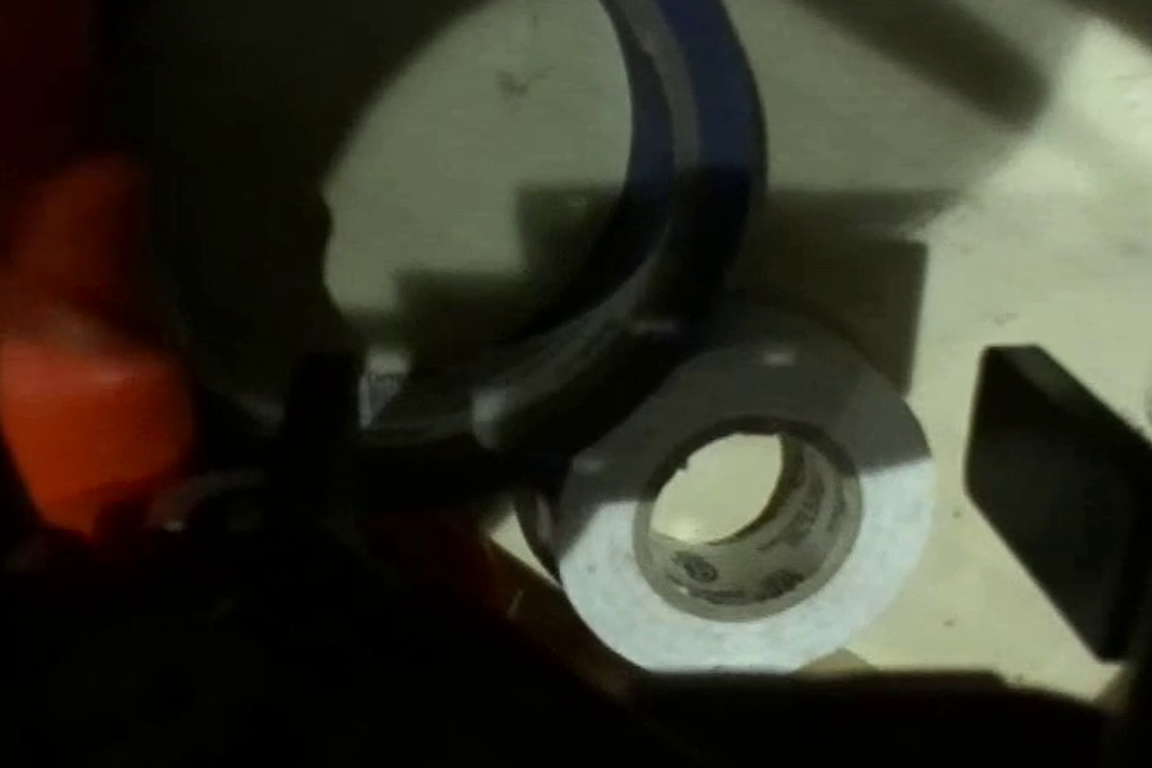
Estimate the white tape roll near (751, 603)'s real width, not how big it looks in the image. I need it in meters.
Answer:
0.058
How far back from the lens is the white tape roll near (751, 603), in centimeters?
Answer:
19.4
